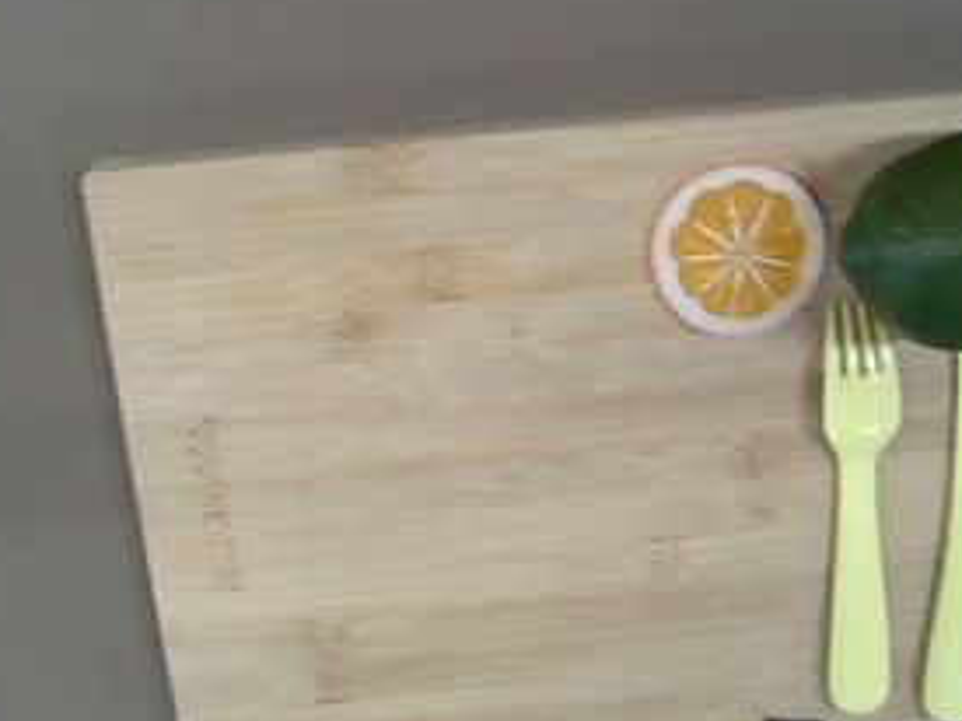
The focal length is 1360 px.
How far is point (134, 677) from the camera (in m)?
0.50
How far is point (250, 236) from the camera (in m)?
0.44
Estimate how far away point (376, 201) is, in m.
0.43
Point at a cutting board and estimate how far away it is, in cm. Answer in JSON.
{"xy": [481, 516], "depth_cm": 46.9}
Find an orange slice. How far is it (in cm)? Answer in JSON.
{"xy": [739, 246], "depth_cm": 43.7}
